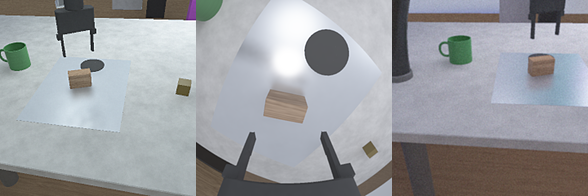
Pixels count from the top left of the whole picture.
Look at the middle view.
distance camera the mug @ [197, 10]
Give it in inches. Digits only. 4.7
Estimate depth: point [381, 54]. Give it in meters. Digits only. 0.227
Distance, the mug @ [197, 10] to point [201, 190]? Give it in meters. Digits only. 1.379
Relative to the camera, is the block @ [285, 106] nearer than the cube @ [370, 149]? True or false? True
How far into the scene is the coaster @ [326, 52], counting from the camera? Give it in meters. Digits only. 0.221
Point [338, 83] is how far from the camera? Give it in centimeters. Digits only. 25.3
